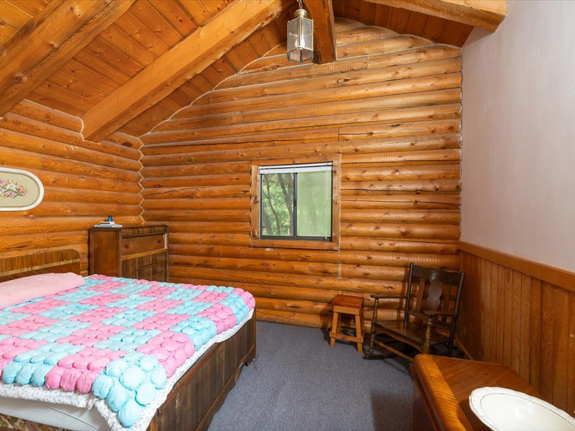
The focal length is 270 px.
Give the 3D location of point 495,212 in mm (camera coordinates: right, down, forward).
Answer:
(2079, -26, 2751)

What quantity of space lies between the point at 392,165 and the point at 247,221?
241 centimetres

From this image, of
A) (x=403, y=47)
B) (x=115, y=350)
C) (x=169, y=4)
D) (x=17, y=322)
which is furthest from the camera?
(x=403, y=47)

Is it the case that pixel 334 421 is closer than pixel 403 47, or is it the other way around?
pixel 334 421

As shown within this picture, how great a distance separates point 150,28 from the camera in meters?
3.11

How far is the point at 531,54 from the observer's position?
219 centimetres

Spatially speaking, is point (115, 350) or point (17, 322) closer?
point (115, 350)

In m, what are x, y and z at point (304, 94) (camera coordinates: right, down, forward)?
(0.26, -1.91, 4.21)

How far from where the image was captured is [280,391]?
2671 mm

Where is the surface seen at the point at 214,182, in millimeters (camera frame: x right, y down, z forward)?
(-1279, -586, 4619)

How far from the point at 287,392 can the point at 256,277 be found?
199 centimetres

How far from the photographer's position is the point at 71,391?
142 cm

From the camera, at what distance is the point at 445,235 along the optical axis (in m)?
3.70

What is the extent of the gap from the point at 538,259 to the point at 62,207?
17.1ft

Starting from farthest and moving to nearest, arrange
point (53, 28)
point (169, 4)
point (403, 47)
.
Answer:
point (403, 47), point (169, 4), point (53, 28)

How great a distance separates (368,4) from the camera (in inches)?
142

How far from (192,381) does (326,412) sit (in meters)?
1.32

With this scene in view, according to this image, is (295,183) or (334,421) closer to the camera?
(334,421)

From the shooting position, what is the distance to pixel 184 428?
1.76 metres

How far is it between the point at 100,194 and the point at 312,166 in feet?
11.1

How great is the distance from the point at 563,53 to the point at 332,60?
2806mm

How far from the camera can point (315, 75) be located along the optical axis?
4.16 meters

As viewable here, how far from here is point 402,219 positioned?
383 centimetres
